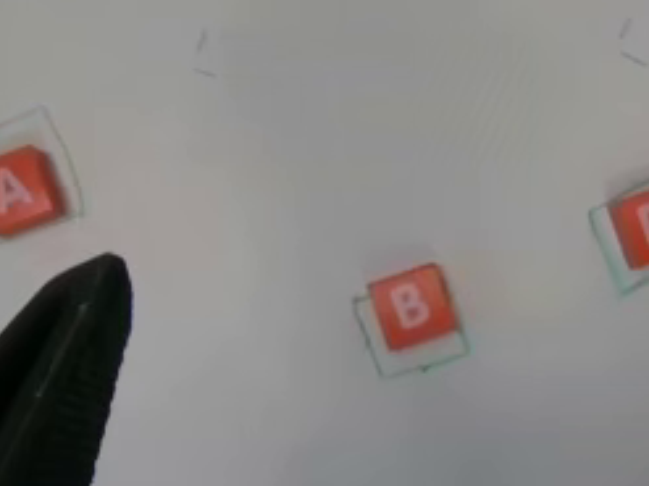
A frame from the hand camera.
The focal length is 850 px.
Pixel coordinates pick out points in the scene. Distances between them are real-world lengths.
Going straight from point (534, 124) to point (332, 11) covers 10 centimeters.
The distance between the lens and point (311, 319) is 36 centimeters.
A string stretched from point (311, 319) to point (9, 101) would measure 16 centimeters.
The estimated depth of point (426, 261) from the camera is 36 centimeters.
